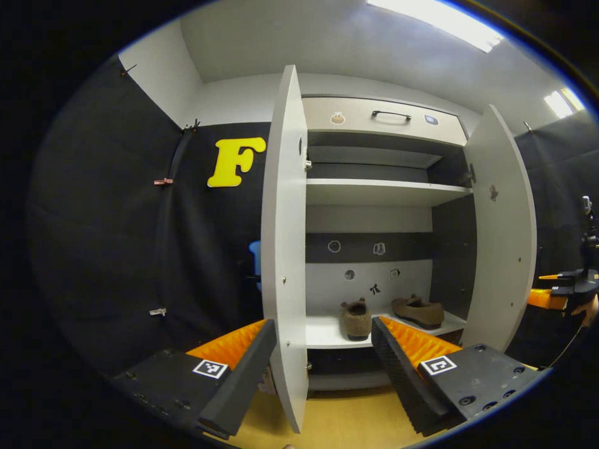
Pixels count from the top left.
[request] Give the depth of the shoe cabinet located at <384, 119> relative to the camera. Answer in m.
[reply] 0.479 m
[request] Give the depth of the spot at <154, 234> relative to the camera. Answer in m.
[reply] 0.865 m
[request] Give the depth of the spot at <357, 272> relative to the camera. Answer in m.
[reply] 0.681 m
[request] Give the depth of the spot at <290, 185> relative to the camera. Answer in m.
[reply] 0.269 m
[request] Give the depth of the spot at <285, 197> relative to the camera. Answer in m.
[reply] 0.237 m
